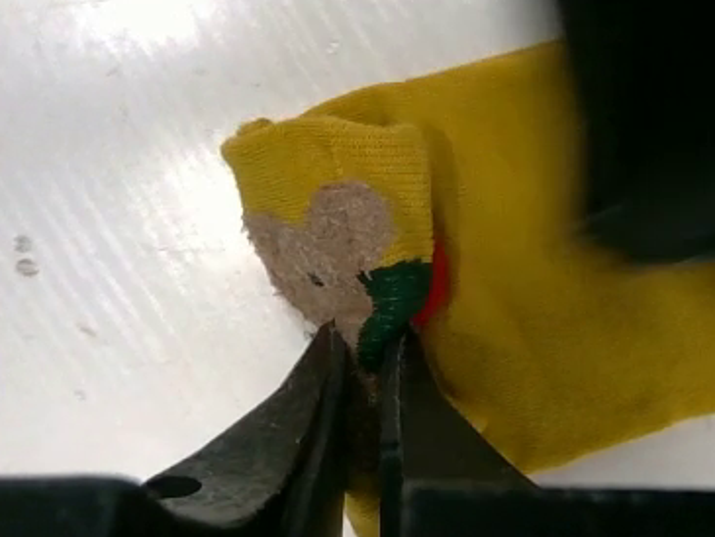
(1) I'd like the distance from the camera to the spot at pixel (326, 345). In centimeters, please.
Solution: 13.2cm.
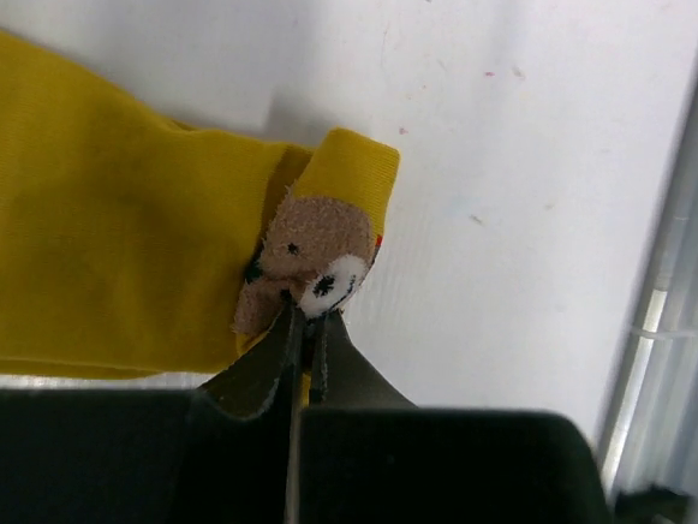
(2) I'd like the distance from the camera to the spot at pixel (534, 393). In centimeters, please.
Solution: 23.1cm.
